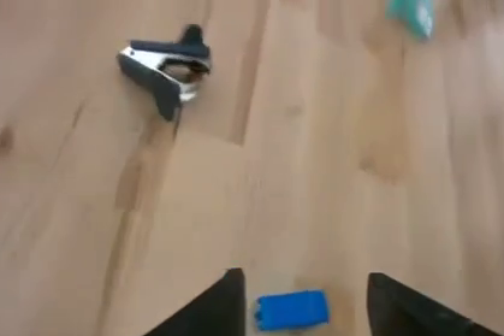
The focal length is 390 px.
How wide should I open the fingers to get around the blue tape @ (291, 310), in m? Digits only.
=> 0.021
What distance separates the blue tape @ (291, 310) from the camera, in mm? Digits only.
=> 228
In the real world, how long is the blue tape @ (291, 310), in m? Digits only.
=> 0.047
